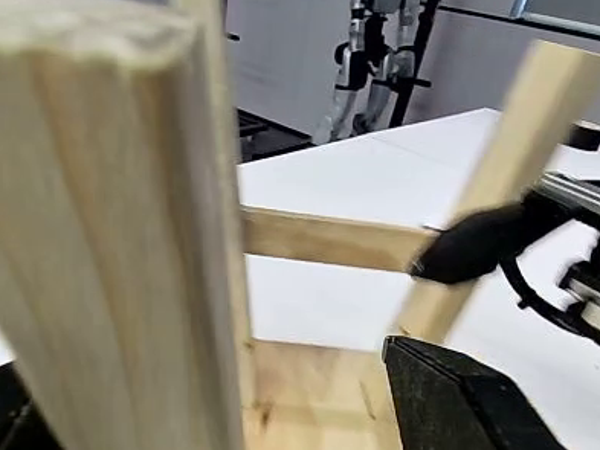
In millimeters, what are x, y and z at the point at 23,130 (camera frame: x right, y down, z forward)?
(-32, -11, 54)

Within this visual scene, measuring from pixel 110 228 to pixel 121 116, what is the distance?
0.014m

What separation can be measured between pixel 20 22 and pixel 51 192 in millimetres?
19

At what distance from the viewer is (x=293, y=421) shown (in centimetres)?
27.0

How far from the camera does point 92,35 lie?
0.055m

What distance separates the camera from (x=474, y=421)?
0.207ft

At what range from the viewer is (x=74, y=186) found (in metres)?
0.057

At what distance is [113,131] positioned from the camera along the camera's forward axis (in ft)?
0.180

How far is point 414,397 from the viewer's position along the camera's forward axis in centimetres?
8.2

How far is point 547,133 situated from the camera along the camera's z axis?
0.697 feet

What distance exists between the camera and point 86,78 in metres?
0.053

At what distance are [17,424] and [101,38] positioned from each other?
1.95 inches

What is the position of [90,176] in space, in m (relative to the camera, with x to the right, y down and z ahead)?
(-0.025, -0.006, 0.056)

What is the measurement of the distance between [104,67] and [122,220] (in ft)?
0.056

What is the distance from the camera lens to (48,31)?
55 millimetres

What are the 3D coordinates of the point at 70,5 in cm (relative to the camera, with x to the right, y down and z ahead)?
(-3.0, -2.8, 6.5)
